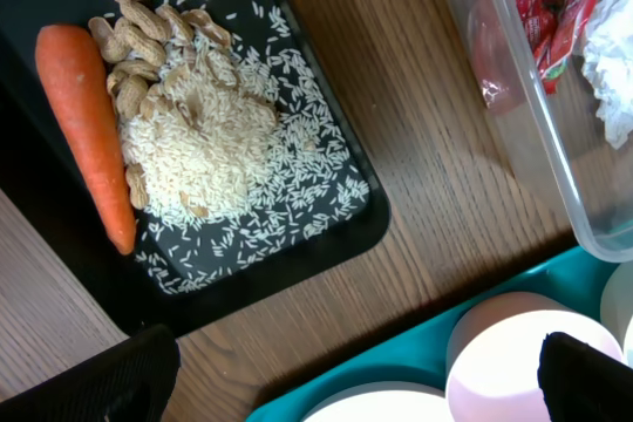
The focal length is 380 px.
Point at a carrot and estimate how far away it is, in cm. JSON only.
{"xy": [89, 129], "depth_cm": 21.1}
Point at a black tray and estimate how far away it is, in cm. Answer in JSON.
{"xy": [334, 223], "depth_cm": 26.0}
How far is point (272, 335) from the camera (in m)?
0.29
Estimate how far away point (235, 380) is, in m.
0.30
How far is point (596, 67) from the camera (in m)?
0.22
